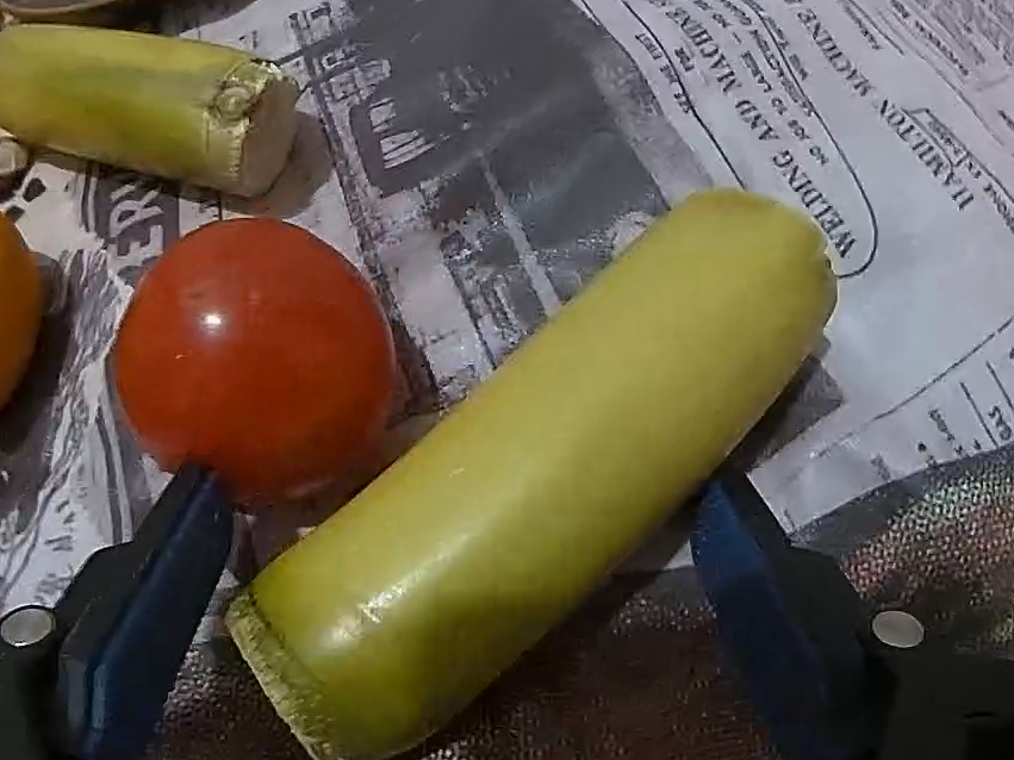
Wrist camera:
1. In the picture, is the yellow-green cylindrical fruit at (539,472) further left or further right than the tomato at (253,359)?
Right
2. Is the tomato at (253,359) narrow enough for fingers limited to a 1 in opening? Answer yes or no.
No
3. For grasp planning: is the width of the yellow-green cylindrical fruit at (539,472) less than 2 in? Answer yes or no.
Yes
